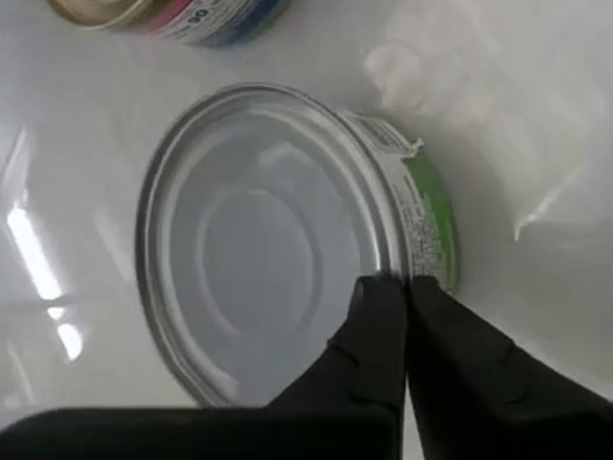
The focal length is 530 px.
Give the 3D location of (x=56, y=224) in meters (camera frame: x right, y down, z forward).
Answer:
(-0.099, -0.002, 0.220)

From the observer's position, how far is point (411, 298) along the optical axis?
3.69 inches

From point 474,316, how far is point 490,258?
0.040 meters

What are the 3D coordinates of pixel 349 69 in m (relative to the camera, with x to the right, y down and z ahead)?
(0.011, -0.041, 0.135)

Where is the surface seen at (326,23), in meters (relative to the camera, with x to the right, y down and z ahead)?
(0.005, -0.054, 0.137)

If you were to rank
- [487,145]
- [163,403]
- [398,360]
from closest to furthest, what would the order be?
[398,360] < [487,145] < [163,403]

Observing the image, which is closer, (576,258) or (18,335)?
(576,258)

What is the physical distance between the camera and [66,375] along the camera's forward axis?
8.94 inches

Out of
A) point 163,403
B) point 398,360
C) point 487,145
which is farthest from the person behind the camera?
point 163,403

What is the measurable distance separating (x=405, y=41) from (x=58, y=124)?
147mm

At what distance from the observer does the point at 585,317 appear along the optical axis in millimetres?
108

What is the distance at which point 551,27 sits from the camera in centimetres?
10.6

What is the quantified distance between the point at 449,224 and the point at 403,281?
0.083 ft

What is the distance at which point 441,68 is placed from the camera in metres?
0.121

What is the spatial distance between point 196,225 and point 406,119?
6.0 centimetres

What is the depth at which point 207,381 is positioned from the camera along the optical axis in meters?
0.142

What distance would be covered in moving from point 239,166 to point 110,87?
0.291ft

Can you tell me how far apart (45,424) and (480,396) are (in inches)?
1.74

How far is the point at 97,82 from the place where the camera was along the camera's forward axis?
7.69 inches

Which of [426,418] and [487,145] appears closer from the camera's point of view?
[426,418]

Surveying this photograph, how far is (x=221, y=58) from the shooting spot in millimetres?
160

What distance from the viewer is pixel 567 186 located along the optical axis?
0.107m

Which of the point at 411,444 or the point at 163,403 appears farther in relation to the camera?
the point at 163,403
